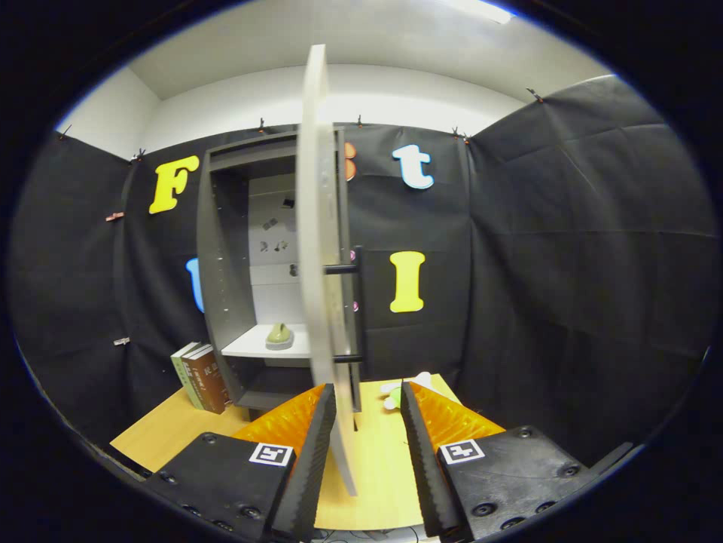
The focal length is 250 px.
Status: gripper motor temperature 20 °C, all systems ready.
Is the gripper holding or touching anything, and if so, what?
It doesn't appear to be holding anything.
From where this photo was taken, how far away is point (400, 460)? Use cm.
43.4
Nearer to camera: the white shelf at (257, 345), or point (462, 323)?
white shelf at (257, 345)
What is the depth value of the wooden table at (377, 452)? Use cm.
47.0
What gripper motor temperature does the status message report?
20 °C
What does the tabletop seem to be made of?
It seems to be made of light-coloured wood or a wood-look board.
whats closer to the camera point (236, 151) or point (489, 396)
point (236, 151)
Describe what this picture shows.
A two-fingered gripper faces a grey cabinet with its door open, standing on a light wooden table in front of black sheets decorated with colourful letters.
